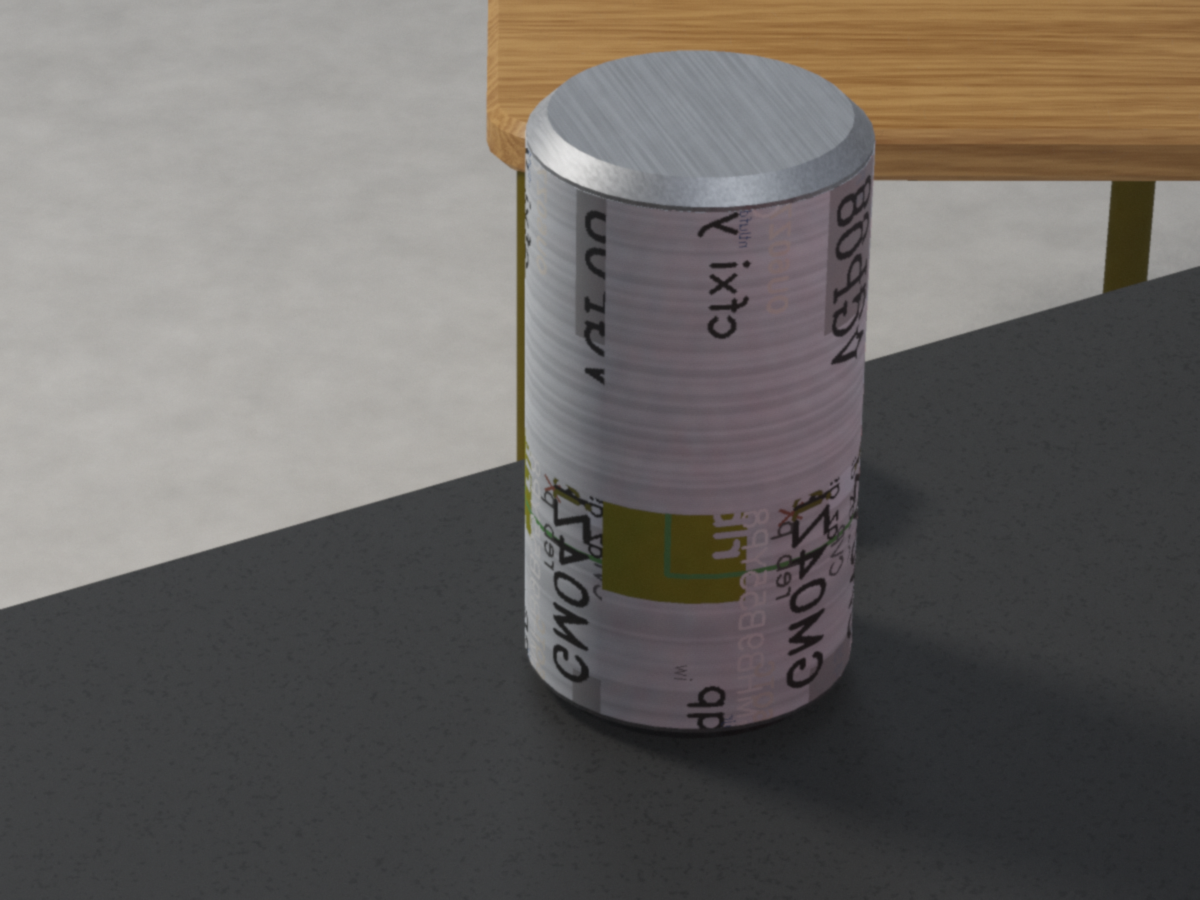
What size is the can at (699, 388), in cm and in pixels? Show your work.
Actual span ≈ 13.4 cm
Endpoints: (699, 50), (699, 737)
Span in pixels = 737 − 50 = 687 px
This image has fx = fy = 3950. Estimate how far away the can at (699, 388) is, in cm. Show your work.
Distance = focal length × actual span ÷ span in pixels = 3950 × 13.4 ÷ 687 = 77.0 cm
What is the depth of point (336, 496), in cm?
264.8
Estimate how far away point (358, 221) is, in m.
3.015
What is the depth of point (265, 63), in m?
3.273
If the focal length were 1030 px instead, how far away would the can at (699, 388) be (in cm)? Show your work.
Distance = focal length × actual span ÷ span in pixels = 1030 × 13.4 ÷ 687 = 20.1 cm
